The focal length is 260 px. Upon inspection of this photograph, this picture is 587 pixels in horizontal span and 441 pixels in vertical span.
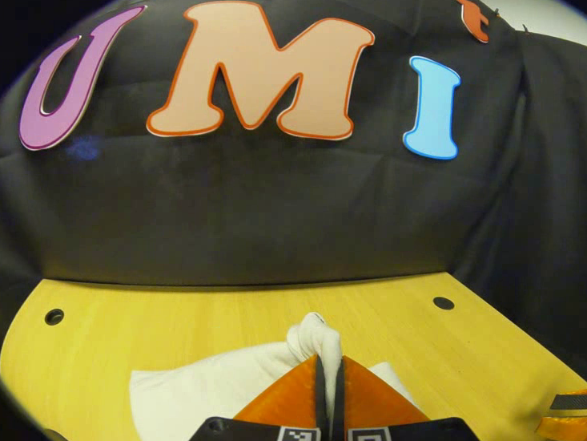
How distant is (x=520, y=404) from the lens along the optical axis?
0.163 meters

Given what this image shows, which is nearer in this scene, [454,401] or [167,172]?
[454,401]

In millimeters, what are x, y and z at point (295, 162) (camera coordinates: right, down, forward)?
(2, -110, 417)

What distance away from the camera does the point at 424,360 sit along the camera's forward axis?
30.4 centimetres

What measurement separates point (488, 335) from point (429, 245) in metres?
0.282

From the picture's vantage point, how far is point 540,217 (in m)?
0.493

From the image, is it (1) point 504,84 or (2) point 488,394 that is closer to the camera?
(2) point 488,394

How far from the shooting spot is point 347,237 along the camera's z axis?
0.490 m

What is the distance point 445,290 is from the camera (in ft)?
1.684

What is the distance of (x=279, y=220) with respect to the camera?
44.9cm

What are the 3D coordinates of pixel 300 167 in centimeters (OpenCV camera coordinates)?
(1.0, -10.1, 42.2)

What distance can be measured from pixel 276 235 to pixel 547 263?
0.772 metres

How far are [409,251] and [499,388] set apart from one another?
15.47 inches

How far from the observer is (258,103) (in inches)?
14.11

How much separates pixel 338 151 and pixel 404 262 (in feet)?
1.089

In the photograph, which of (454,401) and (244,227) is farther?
(244,227)

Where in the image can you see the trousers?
(199,393)

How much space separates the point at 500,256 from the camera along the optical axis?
61.4 centimetres
